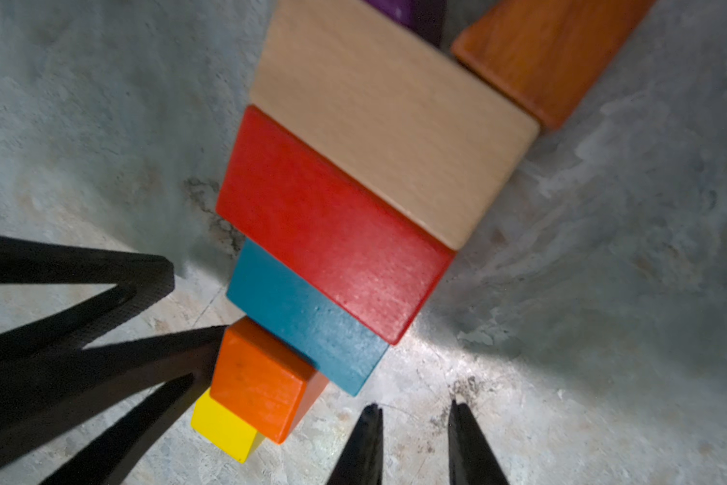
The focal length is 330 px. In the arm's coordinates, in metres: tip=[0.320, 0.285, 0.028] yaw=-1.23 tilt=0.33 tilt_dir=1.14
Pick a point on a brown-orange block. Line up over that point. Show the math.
Brown-orange block: pixel (268, 386)
Going straight down, the gripper lands at: (427, 397)
Error right in the picture: about -0.042 m
Error up in the picture: about 0.016 m
Picture right, in the arm's axes = (cos(yaw), sin(yaw)) = (cos(-1.23), sin(-1.23)) = (0.334, -0.942)
Picture up, in the arm's axes = (-sin(yaw), cos(yaw)) = (0.942, 0.334)
Move = error right * picture right + error up * picture up = -0.042 * (0.334, -0.942) + 0.016 * (0.942, 0.334) = (0.001, 0.045) m
New position = tip + move = (0.320, 0.285) + (0.001, 0.045) = (0.321, 0.330) m
Length of the move = sqrt(0.001^2 + 0.045^2) = 0.045 m
Lined up already (within 0.02 m)? 0.045 >= 0.02, so no
